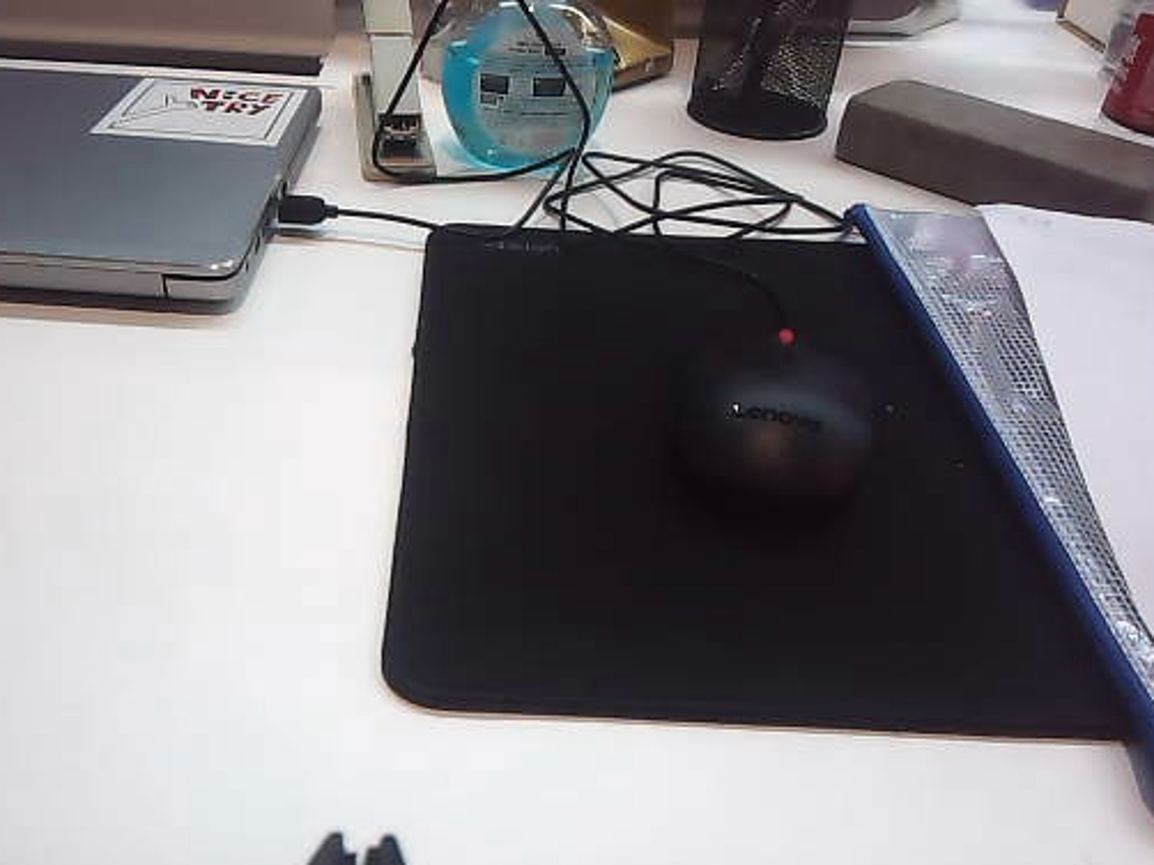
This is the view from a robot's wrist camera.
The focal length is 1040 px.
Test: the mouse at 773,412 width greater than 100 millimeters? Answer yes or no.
no

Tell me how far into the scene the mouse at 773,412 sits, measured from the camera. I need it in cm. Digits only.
31.9

